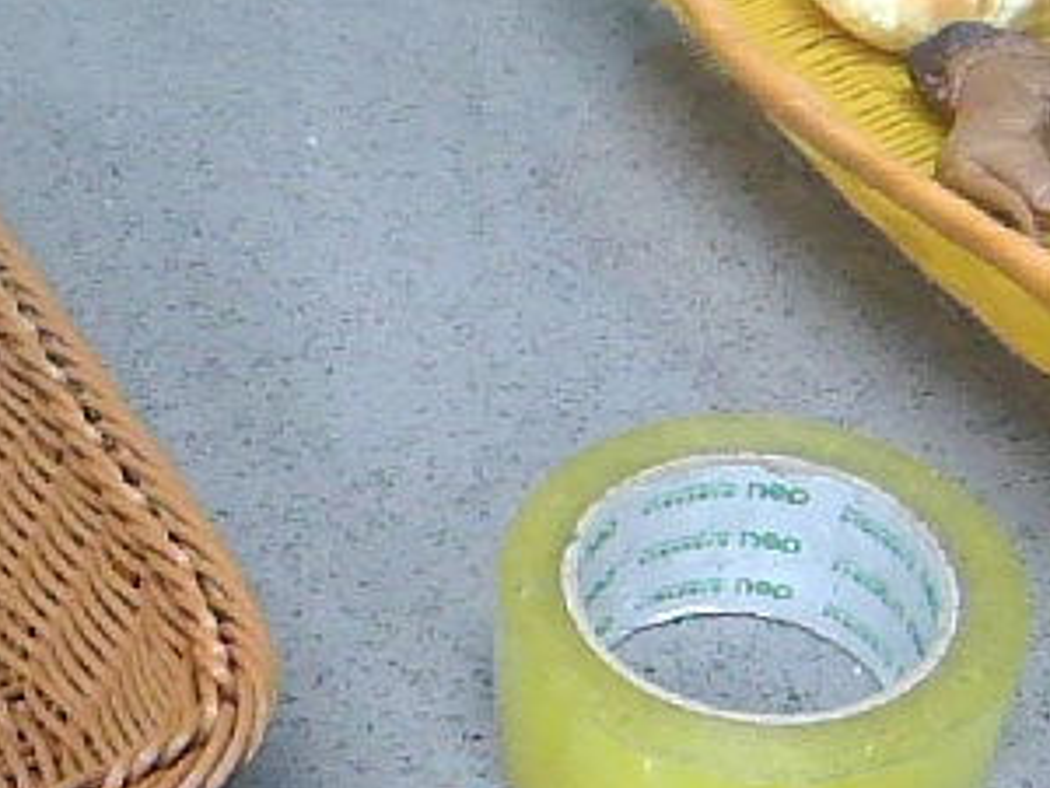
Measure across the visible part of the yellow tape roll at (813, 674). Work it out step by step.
Actual size ≈ 10.3 cm
Opposite edges: (498, 674), (1016, 674)
Apparent size = 1016 − 498 = 518 px
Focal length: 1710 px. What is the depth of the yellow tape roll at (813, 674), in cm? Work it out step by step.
Depth = focal length × actual size ÷ apparent size = 1710 × 10.3 ÷ 518 = 34.0 cm
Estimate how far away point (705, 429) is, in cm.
39.1
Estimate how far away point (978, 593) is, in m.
0.352
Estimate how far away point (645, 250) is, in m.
0.525
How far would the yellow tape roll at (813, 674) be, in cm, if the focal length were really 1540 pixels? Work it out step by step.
Depth = focal length × actual size ÷ apparent size = 1540 × 10.3 ÷ 518 = 30.6 cm
